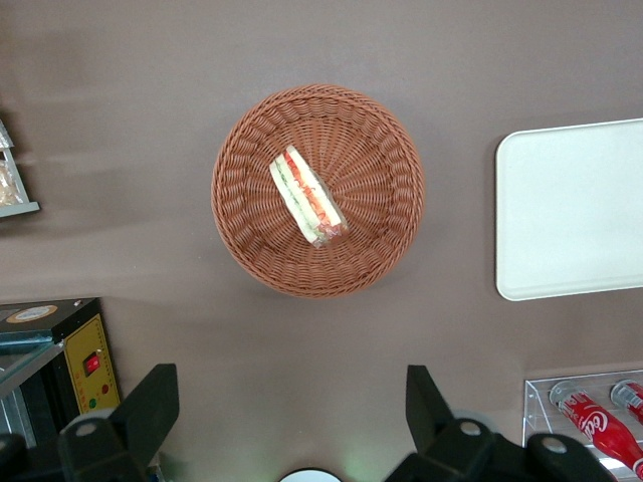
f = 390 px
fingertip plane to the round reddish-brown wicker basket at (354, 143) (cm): 42.2
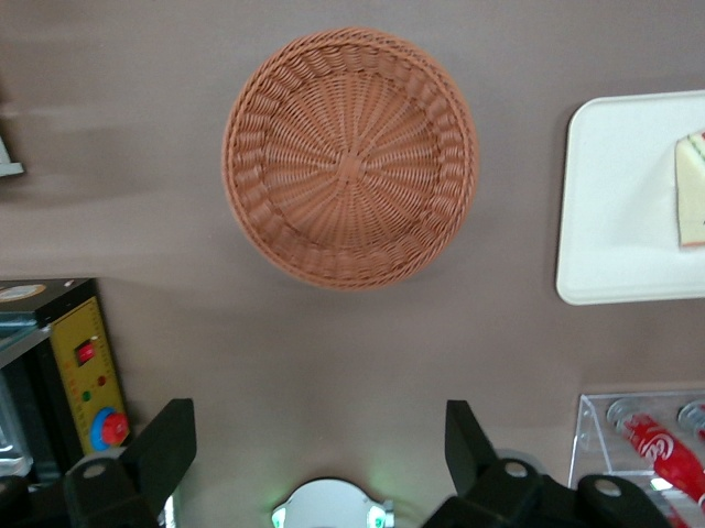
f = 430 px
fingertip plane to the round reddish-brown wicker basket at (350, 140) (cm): 38.2
